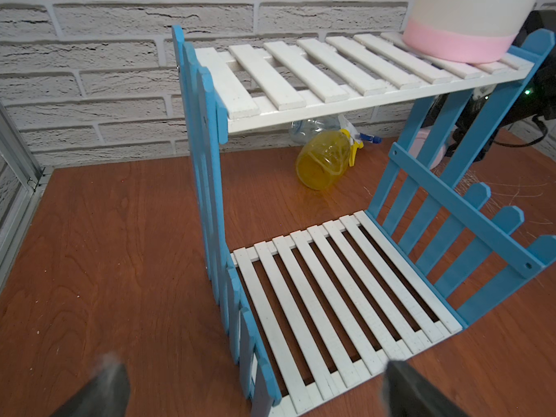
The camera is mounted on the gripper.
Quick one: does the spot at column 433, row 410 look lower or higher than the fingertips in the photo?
Lower.
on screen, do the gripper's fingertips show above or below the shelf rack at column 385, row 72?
Below.
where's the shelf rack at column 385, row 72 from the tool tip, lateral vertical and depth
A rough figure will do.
Right by 94 mm / up by 86 mm / forward by 163 mm.
